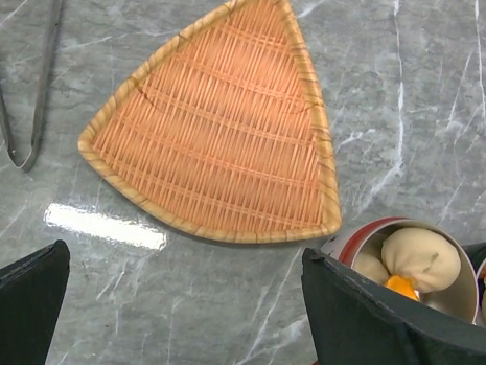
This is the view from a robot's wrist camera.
Input: What is the depth value of the beige ball at (418,255)? [centimetres] Roughly is fine. Say it as you would aloud.
Output: thirty-two centimetres
Input: The woven plate — depth? [centimetres] Roughly is fine. Say it as you would aloud.
Output: thirty-eight centimetres
Input: The woven plate less wide than 38 centimetres? Return a boolean.
Output: true
